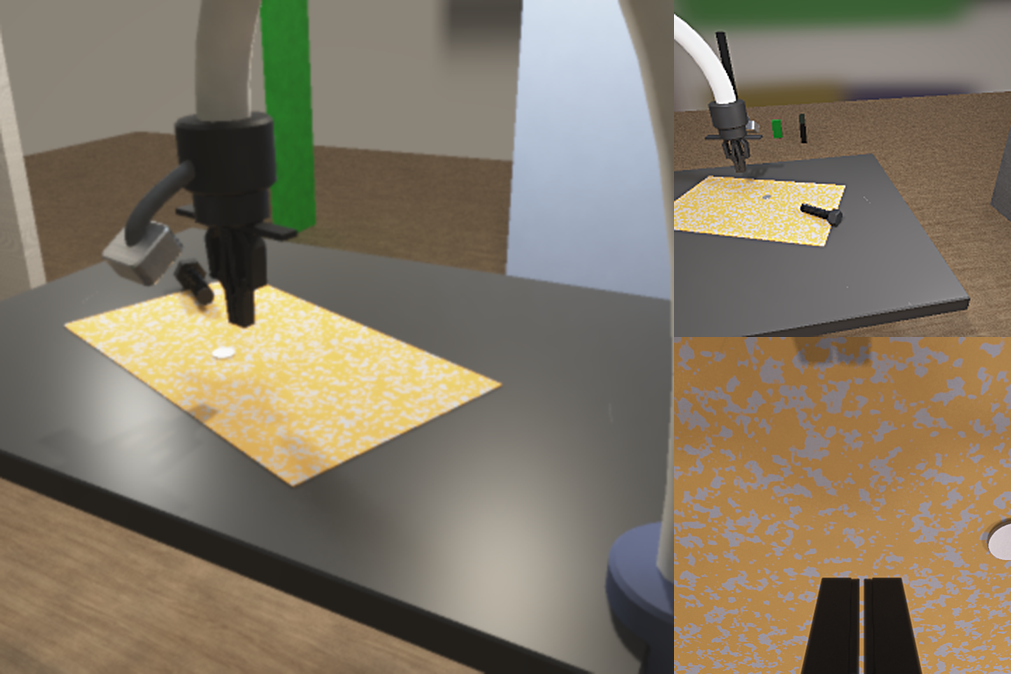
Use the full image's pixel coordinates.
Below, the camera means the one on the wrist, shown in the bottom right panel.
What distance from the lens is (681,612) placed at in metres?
0.20

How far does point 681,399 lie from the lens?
135 mm

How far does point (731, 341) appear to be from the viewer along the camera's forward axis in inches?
4.84

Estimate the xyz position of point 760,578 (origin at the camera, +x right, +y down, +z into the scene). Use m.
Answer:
(-0.038, 0.034, 0.181)

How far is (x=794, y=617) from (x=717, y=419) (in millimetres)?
106

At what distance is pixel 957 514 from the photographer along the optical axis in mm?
155

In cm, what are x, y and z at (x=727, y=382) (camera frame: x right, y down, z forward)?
(-3.8, -4.1, 13.0)

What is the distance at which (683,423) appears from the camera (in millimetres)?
140

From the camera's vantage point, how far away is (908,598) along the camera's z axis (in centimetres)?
18.4

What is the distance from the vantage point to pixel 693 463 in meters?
0.15

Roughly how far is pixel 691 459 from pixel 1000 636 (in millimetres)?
171

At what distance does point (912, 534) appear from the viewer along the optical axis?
6.39 inches

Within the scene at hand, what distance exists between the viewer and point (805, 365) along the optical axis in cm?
12.6

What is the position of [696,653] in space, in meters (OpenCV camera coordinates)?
(-0.079, 0.080, 0.214)

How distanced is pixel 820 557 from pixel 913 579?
0.04m
